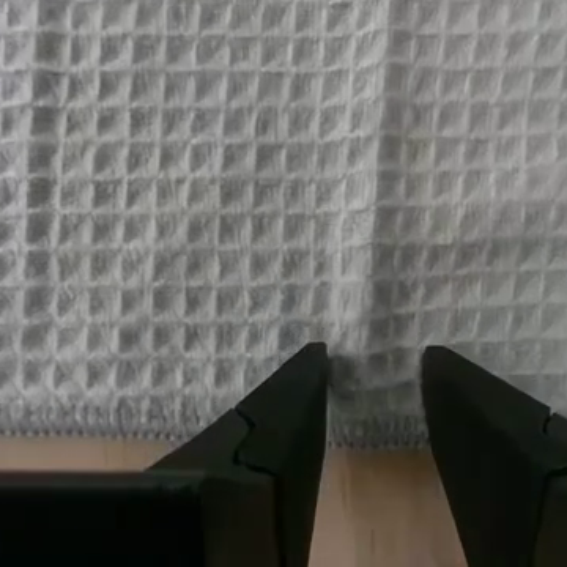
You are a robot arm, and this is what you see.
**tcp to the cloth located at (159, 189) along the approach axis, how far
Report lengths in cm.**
1.2

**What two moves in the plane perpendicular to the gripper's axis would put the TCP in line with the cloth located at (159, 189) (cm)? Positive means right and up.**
(-4.7, 3.8)

